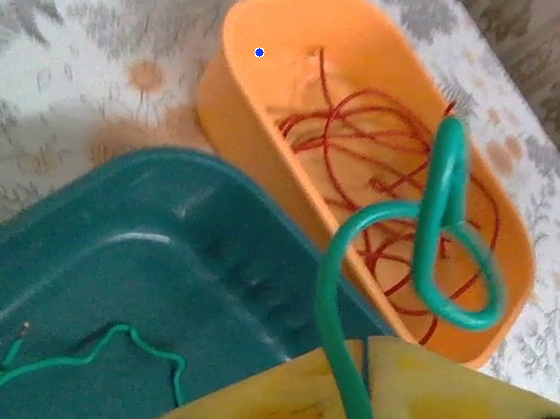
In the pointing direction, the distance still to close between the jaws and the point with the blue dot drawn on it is 10.6 inches.
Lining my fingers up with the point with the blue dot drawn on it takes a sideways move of 2.6 inches to the left.
